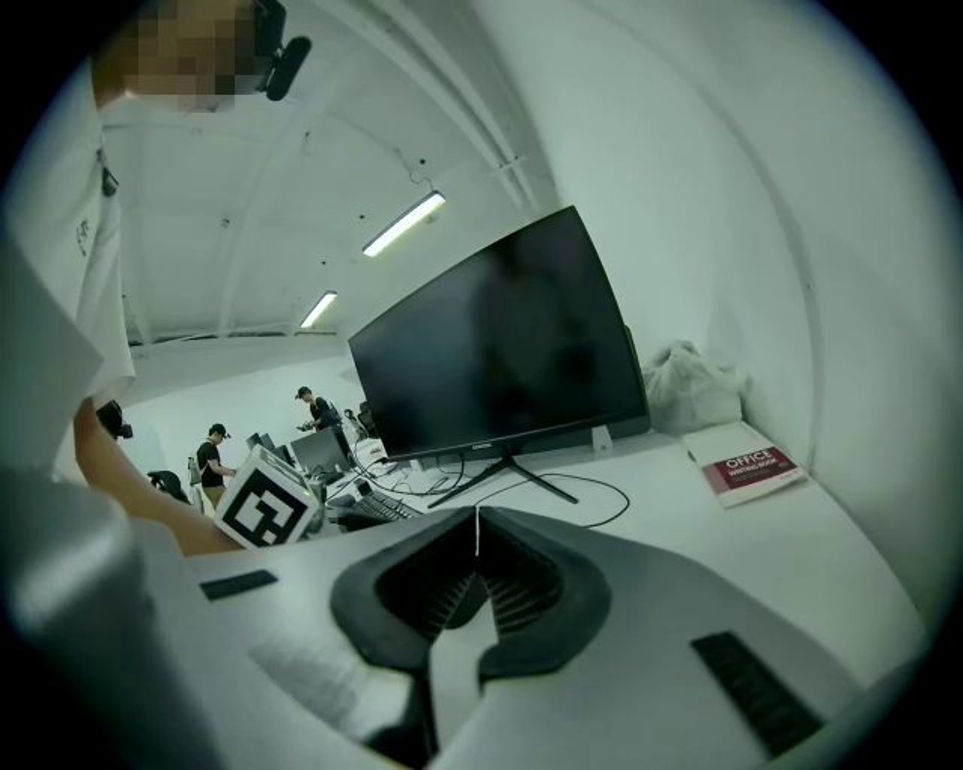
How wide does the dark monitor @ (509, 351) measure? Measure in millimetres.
358mm
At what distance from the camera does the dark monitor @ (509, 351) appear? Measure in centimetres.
38.5cm
